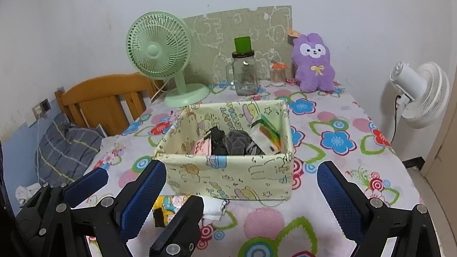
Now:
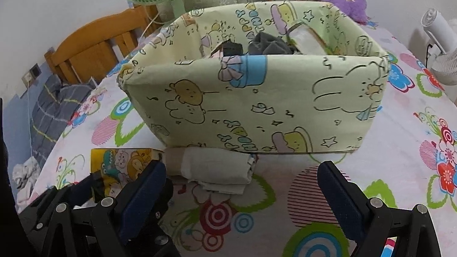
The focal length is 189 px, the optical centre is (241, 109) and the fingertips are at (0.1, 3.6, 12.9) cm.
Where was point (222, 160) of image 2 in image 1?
[208, 202]
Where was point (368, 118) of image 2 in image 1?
[287, 182]
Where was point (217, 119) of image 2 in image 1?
[206, 181]
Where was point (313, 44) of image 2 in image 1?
[262, 138]
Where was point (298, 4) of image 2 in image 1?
[260, 103]
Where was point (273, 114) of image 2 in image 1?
[233, 180]
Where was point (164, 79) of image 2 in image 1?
[180, 162]
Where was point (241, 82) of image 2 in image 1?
[216, 166]
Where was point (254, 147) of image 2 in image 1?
[226, 196]
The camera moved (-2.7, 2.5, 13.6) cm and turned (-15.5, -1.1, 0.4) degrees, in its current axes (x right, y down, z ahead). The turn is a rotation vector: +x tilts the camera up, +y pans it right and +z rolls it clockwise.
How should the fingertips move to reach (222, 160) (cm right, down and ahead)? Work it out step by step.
Match in image 1: (208, 202)
Lens distortion: too large to triangulate
Depth ≈ 15.3 cm
Right of the camera ≈ -1.5 cm
Down from the camera ≈ 4.3 cm
Offset = (right, down, depth) − fingertips = (-1.5, 4.3, 15.3) − (0.1, 3.6, 12.9) = (-1.6, 0.7, 2.4) cm
Between the fingers? no
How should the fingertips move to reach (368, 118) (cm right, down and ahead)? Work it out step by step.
Match in image 1: (287, 182)
Lens distortion: too large to triangulate
Depth ≈ 11.7 cm
Right of the camera ≈ 9.4 cm
Down from the camera ≈ 0.7 cm
Offset = (right, down, depth) − fingertips = (9.4, 0.7, 11.7) − (0.1, 3.6, 12.9) = (9.3, -2.9, -1.2) cm
Between the fingers? no
